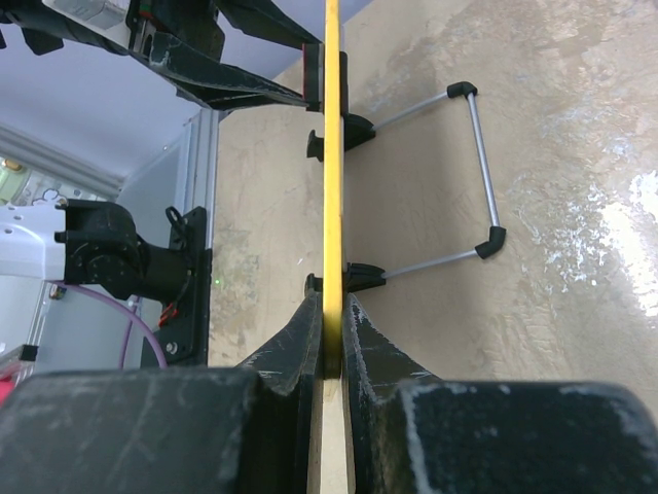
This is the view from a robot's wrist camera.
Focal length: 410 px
Is distance camera to pixel (204, 376) smaller than 2 inches?
=> yes
pixel (106, 308) or pixel (323, 442) nearer to camera
Answer in a sentence.
=> The closer one is pixel (323, 442).
In this picture, how far from the camera is pixel (484, 76) (inches)? Tell me briefly.
=> Close to 13.1 inches.
is pixel (381, 346) closer than 2 inches to the camera
=> no
How far does the camera sit from pixel (335, 303) (inches)? Answer in a sentence.
=> It's roughly 4.8 inches from the lens.
Find the distance between pixel (323, 442) and pixel (105, 231). Report lengths in inches. Tell me briefly.
=> Approximately 11.4 inches.
